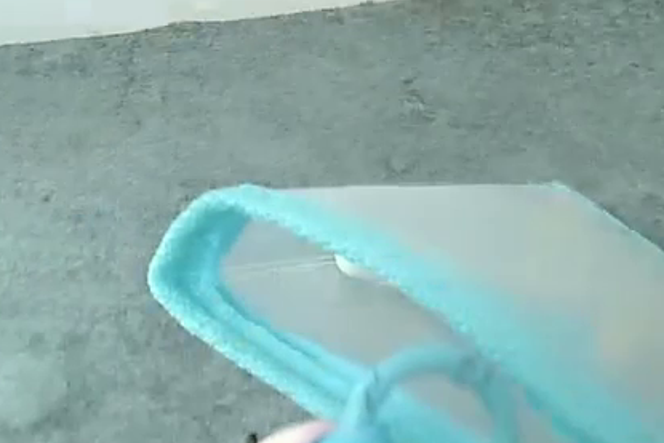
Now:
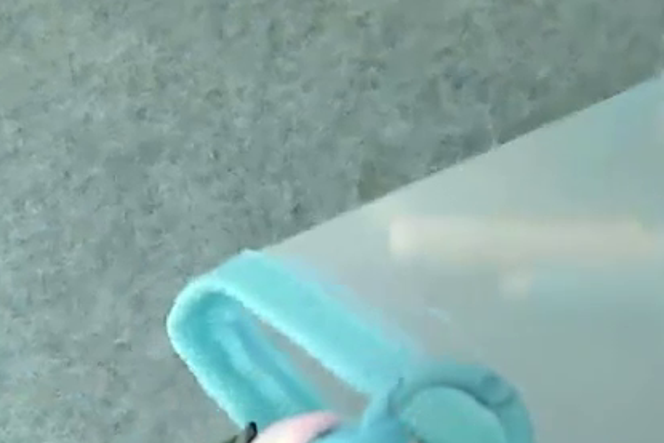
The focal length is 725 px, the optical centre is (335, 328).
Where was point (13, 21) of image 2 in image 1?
[210, 95]
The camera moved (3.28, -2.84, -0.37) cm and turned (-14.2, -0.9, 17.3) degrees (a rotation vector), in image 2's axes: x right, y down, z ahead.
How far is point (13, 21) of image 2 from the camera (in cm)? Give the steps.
Match in image 1: (210, 95)
Lens distortion: small
Corrected for the turn = (210, 95) rotated by (14.2, 0.9, -17.3) degrees = (109, -67)
Disparity in x = 109 − 13 = 96 px
Pixels from centre = 109 − 335 = -226 px
Depth = (focal length × move right − pixels from centre × move ahead) / disparity = (725 × 3.28 − (-226) × (-0.37)) / 96 = (2378 − 83.62) / 96 = 2294.38 / 96 = 23.9 cm
